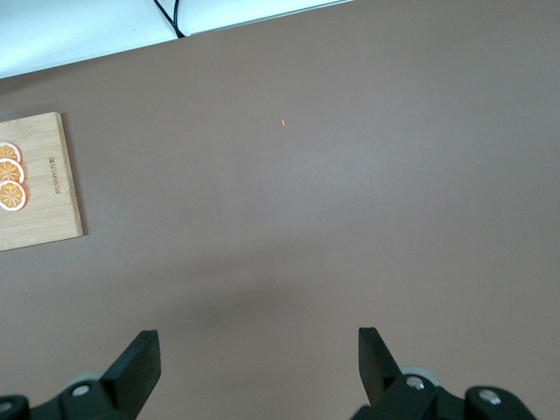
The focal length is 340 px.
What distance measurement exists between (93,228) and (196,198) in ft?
0.694

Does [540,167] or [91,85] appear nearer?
[540,167]

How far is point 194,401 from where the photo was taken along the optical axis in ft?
2.125

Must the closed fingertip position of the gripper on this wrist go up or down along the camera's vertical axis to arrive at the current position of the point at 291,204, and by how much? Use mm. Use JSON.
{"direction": "up", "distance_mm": 73}

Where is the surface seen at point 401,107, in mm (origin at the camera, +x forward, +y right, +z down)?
(608, 214, -188)

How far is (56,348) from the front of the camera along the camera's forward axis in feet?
2.165

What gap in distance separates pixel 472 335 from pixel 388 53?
535 mm

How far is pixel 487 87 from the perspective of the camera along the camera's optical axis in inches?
23.55

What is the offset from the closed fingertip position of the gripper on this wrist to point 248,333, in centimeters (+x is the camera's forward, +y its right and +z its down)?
(47.4, -5.2, 17.1)

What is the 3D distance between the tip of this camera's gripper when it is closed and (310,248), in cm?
46.6

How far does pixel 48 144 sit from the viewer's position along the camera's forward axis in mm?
629

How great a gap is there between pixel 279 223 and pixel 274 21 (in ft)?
1.215

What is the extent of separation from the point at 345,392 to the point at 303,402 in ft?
0.268

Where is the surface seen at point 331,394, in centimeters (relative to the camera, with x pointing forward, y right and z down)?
(63.2, 9.2, 34.4)

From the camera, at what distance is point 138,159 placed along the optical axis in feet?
2.092

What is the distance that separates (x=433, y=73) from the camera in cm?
60.2

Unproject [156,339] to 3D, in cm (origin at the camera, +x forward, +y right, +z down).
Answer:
(15.6, -5.9, 5.9)

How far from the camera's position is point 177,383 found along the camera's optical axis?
0.649 m

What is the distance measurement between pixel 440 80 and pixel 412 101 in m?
0.063

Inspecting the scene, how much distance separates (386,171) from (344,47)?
0.236 meters

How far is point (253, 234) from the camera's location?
63.1 cm

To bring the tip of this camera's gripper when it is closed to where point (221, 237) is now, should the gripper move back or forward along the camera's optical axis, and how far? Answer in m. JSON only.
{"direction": "forward", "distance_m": 0.470}

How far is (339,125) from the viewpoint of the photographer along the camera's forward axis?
615 millimetres

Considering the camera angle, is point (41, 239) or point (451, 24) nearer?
point (451, 24)
